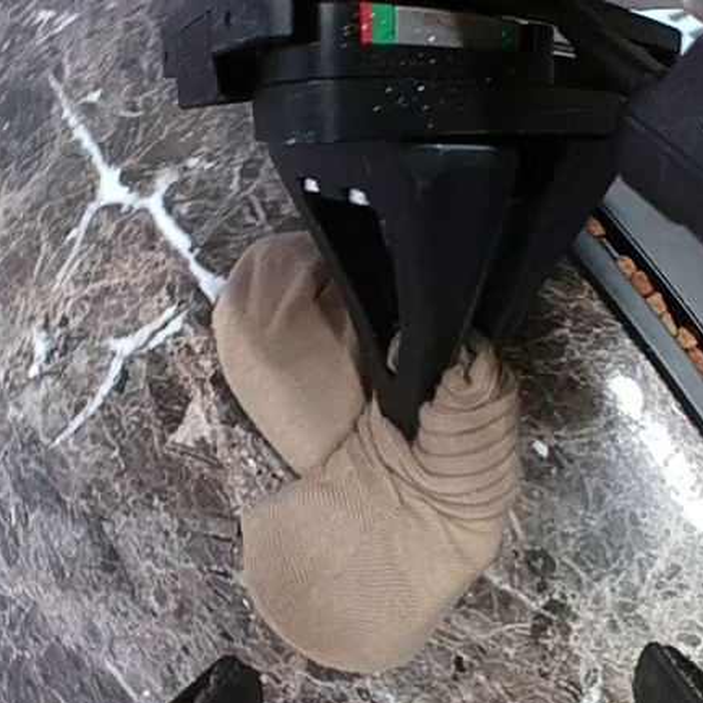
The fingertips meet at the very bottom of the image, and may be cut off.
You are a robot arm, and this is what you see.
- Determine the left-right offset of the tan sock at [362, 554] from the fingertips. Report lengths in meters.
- Should be 0.020 metres left.
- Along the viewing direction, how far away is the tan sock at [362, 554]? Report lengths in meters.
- The camera is 0.128 metres from the tan sock at [362, 554].
